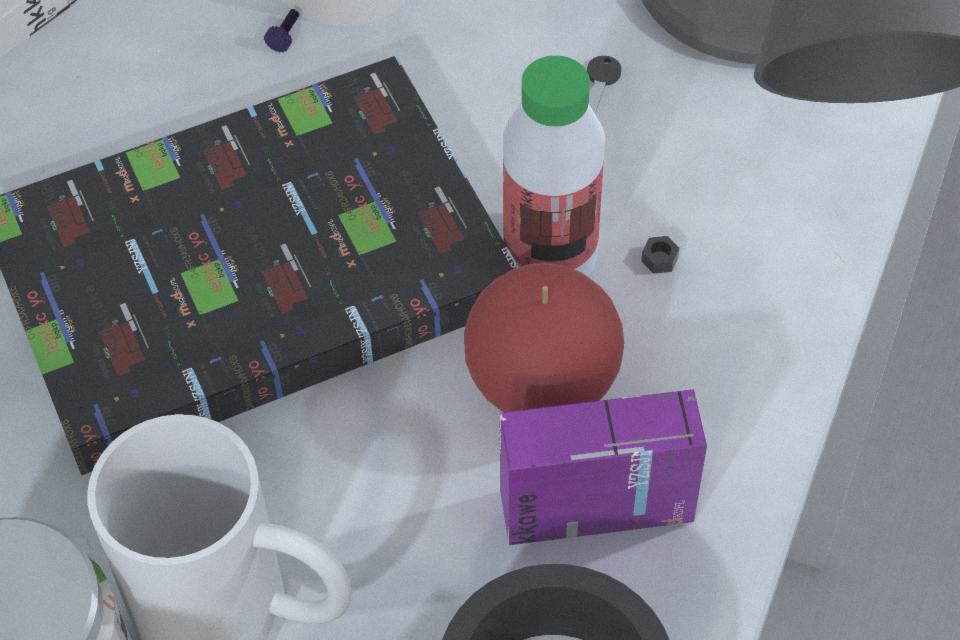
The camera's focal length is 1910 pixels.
For the box at x=601, y=466 versus the key at x=602, y=77, the deeper object is the key.
The bottle at x=553, y=168 sits 33.6 inches from the camera.
From where the picture was taken, the bolt at x=281, y=33 is about 39.7 inches away.
